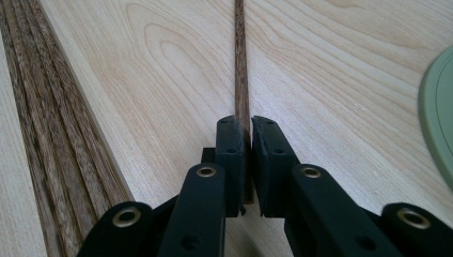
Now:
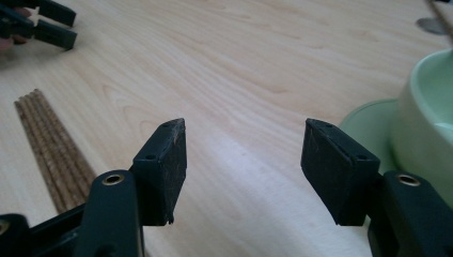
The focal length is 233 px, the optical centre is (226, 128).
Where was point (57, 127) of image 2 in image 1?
[37, 17]
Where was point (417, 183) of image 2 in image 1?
on the gripper
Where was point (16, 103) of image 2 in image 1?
out of view
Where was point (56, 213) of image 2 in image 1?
[18, 121]
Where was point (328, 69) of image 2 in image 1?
out of view
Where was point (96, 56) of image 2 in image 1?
out of view
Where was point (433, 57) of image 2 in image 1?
out of view
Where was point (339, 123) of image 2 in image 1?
[434, 57]
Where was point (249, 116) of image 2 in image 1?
[297, 32]
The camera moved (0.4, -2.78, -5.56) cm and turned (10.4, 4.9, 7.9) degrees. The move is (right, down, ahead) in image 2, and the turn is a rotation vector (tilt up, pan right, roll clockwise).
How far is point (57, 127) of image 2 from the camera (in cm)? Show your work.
In image 1: (37, 17)
Lens distortion: small
With the camera's turn undone = (37, 17) rotated by (-10.4, -4.9, -7.9) degrees = (3, 87)
Parallax in x = 3 - 57 = -54 px
Pixels from centre = 3 - 226 = -223 px
Depth = (focal length × move right - pixels from centre × move ahead) / parallax = (233 × 0.4 - (-223) × (-5.56)) / (-54) = (93.2 - 1239.88) / (-54) = -1146.68 / (-54) = 21.2 cm
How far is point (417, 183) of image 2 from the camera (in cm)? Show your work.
In image 1: it moves with the camera, so can't triangulate
Depth ≈ 6.5 cm
